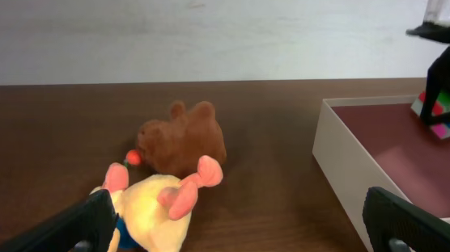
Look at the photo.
Query: From the viewpoint of the camera, is the multicoloured puzzle cube @ (445, 130) to the right or left of the brown plush?
A: left
B: right
Result: B
Query: If the gripper were moved 9 cm forward, would its fingertips pass beyond the multicoloured puzzle cube @ (445, 130)?
A: No
B: Yes
Result: A
